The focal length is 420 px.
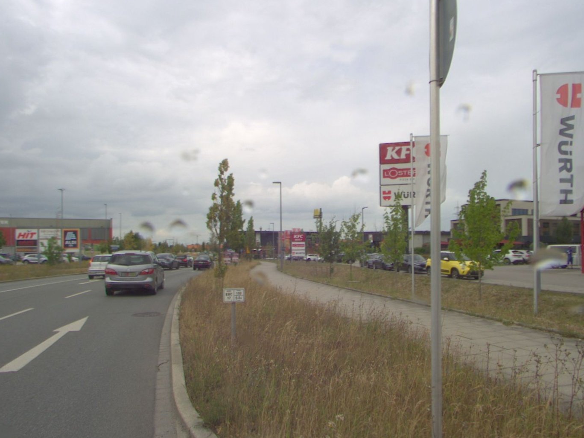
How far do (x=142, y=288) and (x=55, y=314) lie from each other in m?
5.26

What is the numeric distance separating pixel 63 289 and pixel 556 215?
699 inches

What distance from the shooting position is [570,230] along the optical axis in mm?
56116

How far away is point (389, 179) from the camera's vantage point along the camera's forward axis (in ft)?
236

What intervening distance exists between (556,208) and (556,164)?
3.99ft

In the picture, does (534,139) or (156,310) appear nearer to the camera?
(156,310)

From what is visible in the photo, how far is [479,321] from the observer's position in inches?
310

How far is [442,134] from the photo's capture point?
2591 millimetres

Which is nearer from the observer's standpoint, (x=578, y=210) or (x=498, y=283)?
(x=578, y=210)

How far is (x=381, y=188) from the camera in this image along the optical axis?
237 ft

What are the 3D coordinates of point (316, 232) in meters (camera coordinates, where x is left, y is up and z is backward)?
(-2.55, -1.36, -44.05)

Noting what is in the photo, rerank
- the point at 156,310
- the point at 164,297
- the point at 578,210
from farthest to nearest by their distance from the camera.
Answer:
1. the point at 164,297
2. the point at 578,210
3. the point at 156,310

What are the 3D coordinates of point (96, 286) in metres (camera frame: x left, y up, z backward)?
(8.65, -2.87, -18.37)

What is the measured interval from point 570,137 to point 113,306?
45.0 ft

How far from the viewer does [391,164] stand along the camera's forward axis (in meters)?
72.2

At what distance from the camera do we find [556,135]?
39.4 feet

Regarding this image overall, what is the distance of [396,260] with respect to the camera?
2193 centimetres

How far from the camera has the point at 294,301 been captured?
32.8 feet

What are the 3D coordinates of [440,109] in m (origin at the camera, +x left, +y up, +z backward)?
(-0.92, 0.65, -2.64)

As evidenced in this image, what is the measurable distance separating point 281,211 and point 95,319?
2654 centimetres

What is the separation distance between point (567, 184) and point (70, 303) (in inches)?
573

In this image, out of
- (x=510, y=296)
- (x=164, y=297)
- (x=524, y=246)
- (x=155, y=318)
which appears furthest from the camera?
(x=524, y=246)
